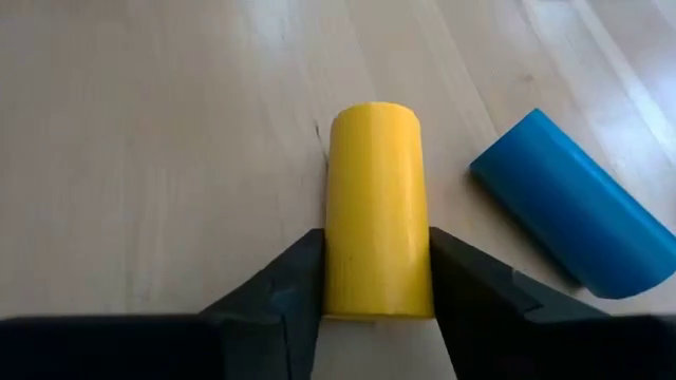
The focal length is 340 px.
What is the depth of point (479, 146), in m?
0.136
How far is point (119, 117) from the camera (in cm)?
11.7
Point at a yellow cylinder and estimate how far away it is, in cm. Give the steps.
Location: (376, 201)
Edge pixels: (372, 102), (379, 318)
Size in the image = sqrt((379 - 372)**2 + (318 - 102)**2) = 216 px
Real size ~ 6.0 cm
Depth = focal length * real size / size in the image = 340 * 6.0 / 216 = 9.4 cm
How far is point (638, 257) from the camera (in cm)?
9.6
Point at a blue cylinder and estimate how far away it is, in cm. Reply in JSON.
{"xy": [566, 206], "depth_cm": 10.2}
